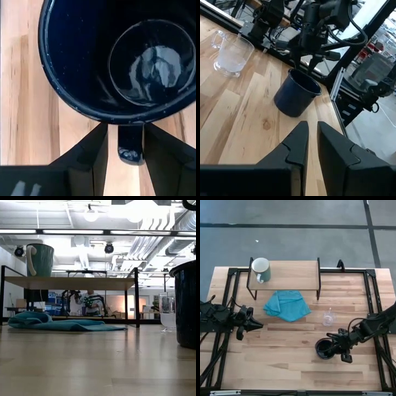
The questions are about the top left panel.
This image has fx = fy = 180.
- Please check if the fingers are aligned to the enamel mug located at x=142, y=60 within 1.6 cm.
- nope
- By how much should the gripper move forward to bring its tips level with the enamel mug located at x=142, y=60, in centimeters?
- roughly 5.7 cm
